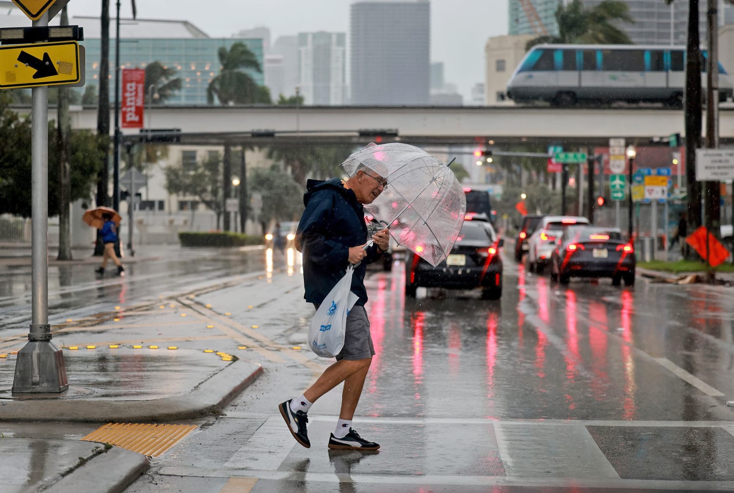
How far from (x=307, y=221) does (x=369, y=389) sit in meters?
3.09

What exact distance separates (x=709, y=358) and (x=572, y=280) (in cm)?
1644

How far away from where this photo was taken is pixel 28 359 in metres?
7.74

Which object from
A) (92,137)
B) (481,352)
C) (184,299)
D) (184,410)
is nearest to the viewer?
(184,410)

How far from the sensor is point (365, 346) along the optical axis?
6367mm

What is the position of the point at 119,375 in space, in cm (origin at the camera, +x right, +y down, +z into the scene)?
(-218, 114, 887)

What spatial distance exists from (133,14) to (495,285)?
24.3m

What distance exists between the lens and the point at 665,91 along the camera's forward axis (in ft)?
169

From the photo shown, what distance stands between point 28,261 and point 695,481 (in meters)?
31.5

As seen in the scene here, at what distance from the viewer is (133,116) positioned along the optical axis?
4397 centimetres

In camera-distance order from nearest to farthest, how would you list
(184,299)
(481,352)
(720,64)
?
(481,352) < (184,299) < (720,64)

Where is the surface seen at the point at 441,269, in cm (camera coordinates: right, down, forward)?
(136, 43, 1848)

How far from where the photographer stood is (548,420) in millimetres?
7500

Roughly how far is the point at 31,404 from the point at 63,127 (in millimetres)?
29568

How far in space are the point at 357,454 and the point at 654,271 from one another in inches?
980

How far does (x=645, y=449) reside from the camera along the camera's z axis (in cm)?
652

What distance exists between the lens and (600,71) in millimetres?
51312

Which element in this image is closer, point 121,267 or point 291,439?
point 291,439

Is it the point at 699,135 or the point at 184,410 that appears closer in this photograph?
the point at 184,410

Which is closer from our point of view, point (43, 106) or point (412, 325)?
point (43, 106)

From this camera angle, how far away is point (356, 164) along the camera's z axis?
6453mm

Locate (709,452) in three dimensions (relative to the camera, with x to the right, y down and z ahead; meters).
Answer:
(2.19, 1.32, 6.42)

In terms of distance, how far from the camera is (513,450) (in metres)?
6.45
